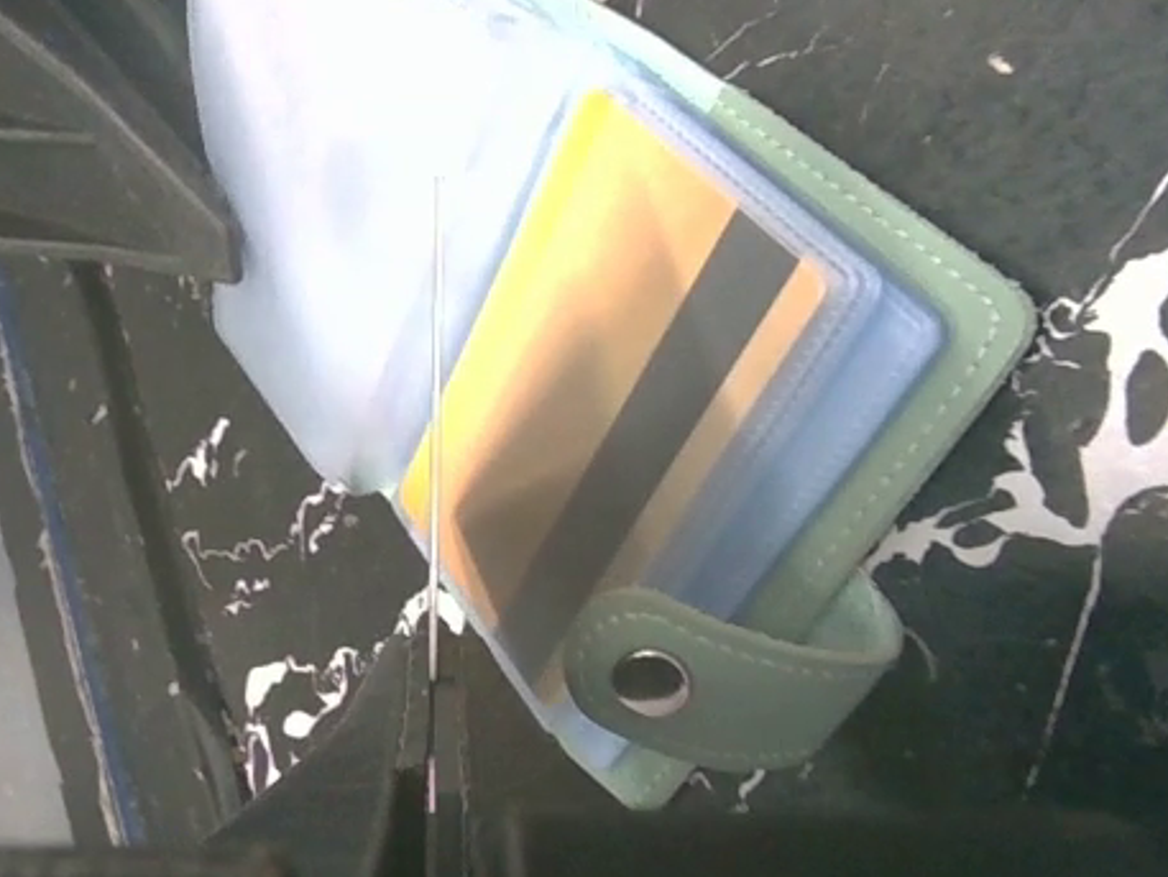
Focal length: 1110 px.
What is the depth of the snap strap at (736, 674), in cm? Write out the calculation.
Physical span ≈ 4.1 cm
Edges: (566, 691), (894, 659)
Apparent span = √((894 − 566)² + (691 − 659)²) = 330 px
Depth = focal length × physical span / apparent span = 1110 × 4.1 / 330 = 13.8 cm
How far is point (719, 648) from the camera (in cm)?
13.1
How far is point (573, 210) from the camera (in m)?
0.17
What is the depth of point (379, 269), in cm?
19.7
